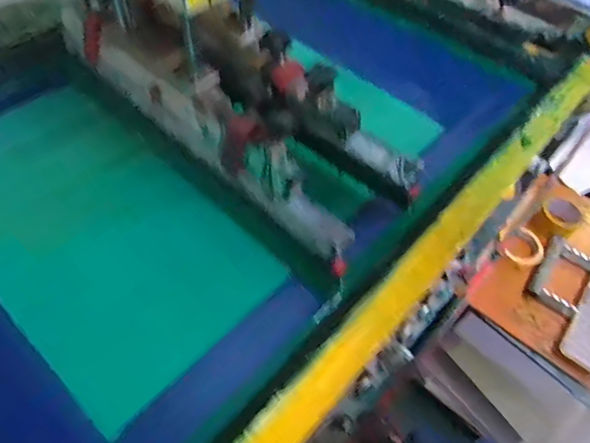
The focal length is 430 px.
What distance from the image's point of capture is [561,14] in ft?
3.694

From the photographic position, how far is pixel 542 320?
896 mm

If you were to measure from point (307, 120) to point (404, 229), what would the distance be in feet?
0.657

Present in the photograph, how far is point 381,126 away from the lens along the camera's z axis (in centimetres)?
76.4

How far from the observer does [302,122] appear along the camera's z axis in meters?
0.559

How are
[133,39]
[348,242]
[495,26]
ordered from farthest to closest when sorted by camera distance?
[495,26] > [133,39] > [348,242]

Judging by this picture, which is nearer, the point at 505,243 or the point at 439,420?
the point at 505,243

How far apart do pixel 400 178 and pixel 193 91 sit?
272mm

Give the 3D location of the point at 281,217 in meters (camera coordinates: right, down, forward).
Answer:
(-0.016, -0.005, 0.511)

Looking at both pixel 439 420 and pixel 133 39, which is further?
pixel 439 420

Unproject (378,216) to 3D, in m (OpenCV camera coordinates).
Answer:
(0.117, -0.008, 0.602)

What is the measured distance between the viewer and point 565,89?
642 mm

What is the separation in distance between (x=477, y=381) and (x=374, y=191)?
0.928m

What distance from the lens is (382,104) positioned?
753 mm

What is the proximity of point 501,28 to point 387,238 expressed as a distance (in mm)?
485

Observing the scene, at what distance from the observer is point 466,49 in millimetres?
809

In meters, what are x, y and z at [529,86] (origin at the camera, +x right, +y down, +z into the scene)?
(0.421, -0.242, 0.764)

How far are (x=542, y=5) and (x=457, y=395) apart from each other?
111.5 cm

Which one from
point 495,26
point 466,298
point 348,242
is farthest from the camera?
point 466,298

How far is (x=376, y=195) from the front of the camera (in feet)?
1.975

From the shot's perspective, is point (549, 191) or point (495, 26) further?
point (549, 191)

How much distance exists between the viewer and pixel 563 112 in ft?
2.080

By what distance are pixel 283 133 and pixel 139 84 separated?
0.247 m
